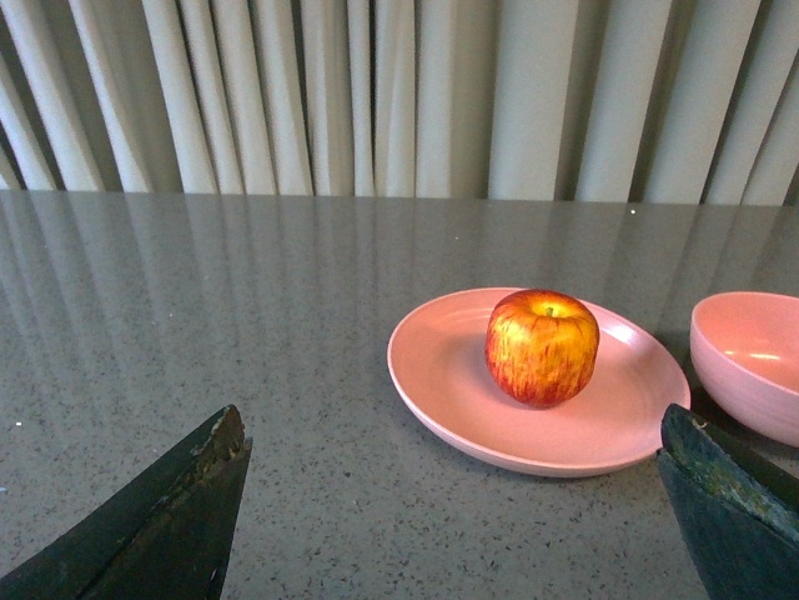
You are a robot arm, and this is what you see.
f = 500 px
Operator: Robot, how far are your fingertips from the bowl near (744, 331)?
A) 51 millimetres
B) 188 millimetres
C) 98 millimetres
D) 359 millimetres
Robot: D)
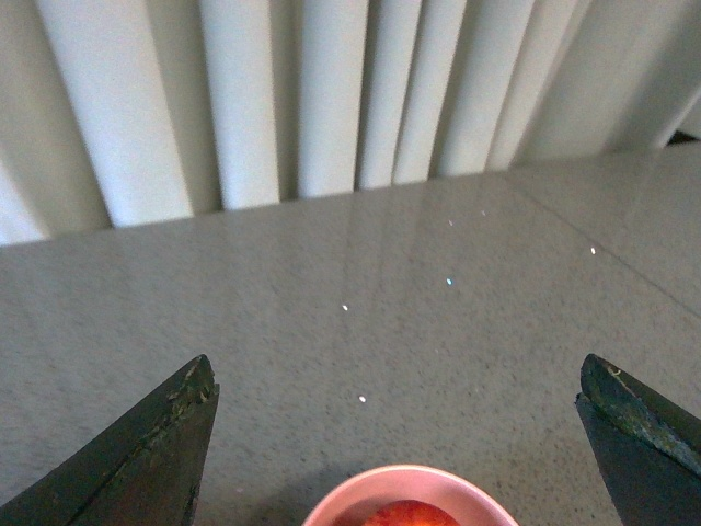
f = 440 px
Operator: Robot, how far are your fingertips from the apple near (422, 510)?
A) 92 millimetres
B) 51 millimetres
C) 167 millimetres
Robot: C)
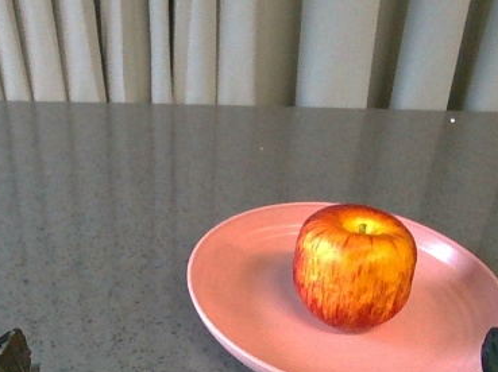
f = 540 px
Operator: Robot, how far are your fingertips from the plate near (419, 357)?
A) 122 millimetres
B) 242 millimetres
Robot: B)
